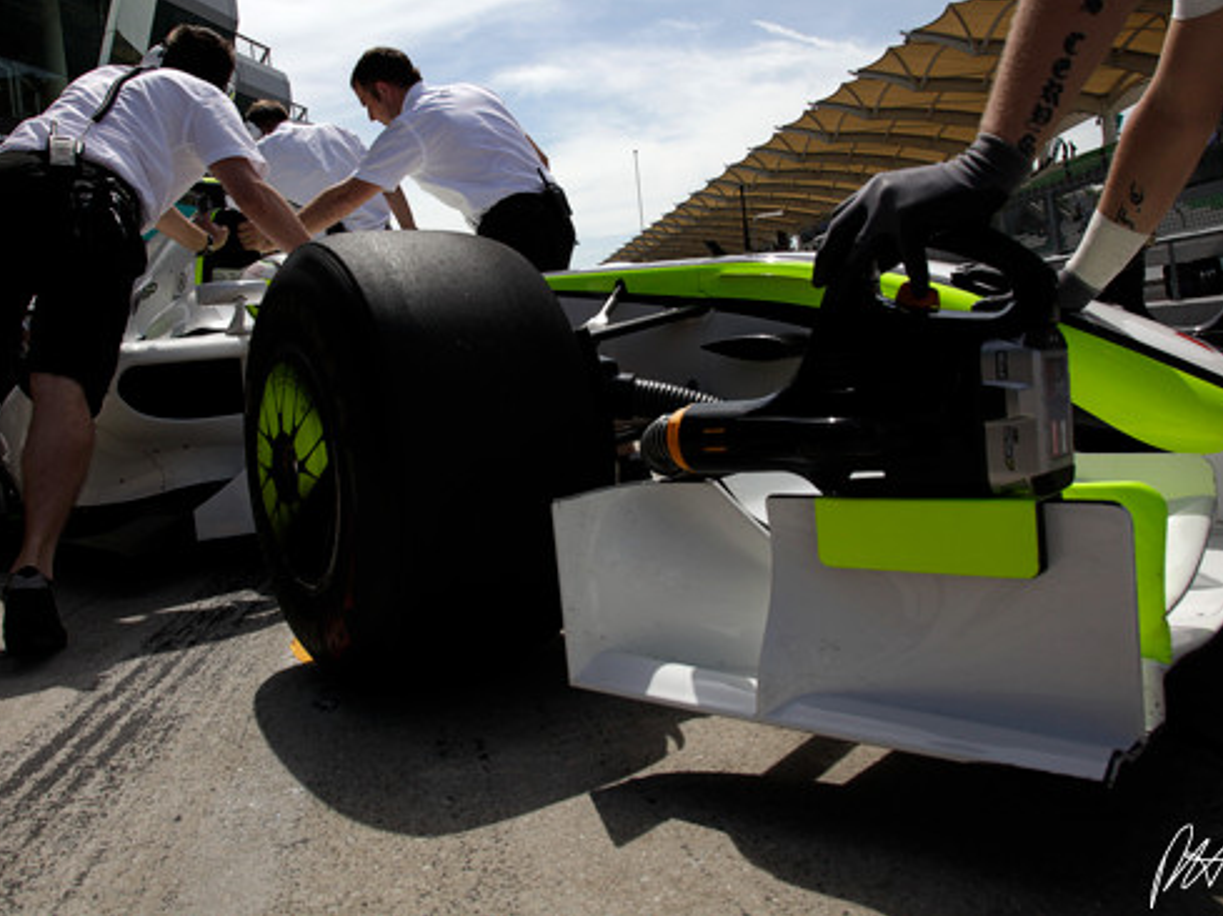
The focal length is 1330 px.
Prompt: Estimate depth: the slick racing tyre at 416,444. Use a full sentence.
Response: Relative to the camera, the slick racing tyre at 416,444 sits at a depth of 198.9cm.

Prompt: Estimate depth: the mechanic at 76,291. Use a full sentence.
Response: Relative to the camera, the mechanic at 76,291 sits at a depth of 303.2cm.

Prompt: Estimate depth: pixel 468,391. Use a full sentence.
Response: Relative to the camera, pixel 468,391 sits at a depth of 203.7cm.

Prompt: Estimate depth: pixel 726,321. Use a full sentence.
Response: Relative to the camera, pixel 726,321 sits at a depth of 274.5cm.

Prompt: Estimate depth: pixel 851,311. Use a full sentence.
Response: Relative to the camera, pixel 851,311 sits at a depth of 175.4cm.

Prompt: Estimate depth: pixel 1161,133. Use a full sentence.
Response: Relative to the camera, pixel 1161,133 sits at a depth of 233.7cm.

